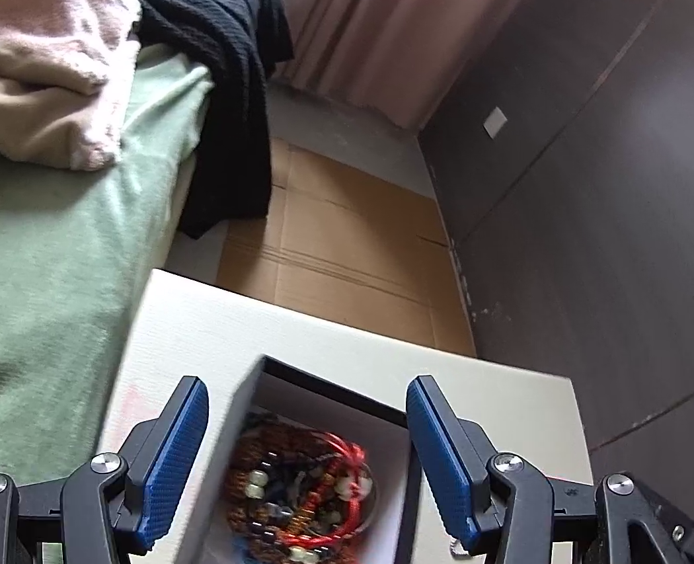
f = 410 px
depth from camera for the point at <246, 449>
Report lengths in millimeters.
Around 185mm
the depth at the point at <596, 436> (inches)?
Around 25.2in
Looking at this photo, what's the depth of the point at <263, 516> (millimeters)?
Around 168mm
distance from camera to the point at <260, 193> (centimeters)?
Around 86.4cm
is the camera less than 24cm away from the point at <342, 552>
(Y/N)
Y
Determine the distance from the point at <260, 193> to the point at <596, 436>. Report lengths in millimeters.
Around 865mm
